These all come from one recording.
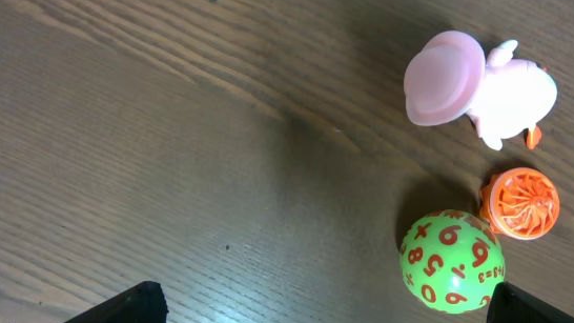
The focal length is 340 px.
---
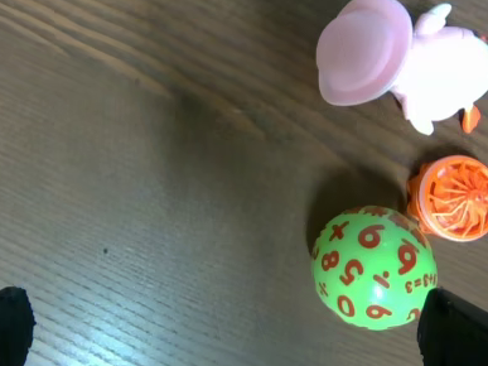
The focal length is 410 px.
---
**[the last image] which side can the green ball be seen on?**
right

